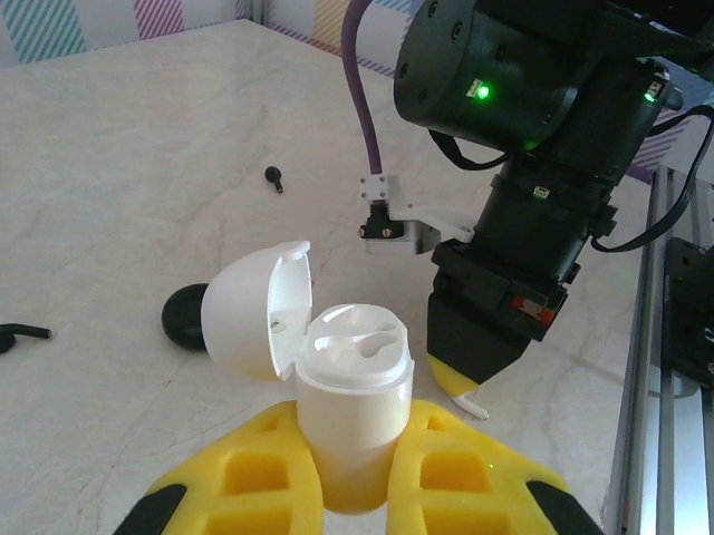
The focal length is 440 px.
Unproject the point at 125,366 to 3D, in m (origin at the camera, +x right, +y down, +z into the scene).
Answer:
(-0.137, 0.059, 0.265)

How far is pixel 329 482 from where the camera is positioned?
0.240 ft

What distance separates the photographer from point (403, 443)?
71 millimetres

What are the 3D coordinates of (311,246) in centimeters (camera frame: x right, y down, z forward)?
(-3.3, -1.9, 37.2)

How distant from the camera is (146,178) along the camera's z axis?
40.0 cm

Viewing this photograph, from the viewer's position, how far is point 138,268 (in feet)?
1.057

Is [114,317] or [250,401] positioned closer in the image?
[250,401]

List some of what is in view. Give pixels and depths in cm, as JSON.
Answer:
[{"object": "black round case", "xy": [184, 315], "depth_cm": 27.6}, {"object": "white charging case", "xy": [348, 380], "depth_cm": 6.8}]

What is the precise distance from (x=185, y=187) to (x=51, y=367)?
19.7 cm

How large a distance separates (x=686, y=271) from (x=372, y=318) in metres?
0.464

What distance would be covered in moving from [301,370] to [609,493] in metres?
0.277

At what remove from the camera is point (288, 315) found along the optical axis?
0.099 metres

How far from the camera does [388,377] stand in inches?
2.76

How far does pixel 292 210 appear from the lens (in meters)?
0.404

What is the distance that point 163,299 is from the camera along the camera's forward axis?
0.306m

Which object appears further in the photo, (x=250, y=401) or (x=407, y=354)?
(x=250, y=401)

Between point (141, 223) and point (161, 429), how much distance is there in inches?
7.19

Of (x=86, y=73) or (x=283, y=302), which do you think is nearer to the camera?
(x=283, y=302)
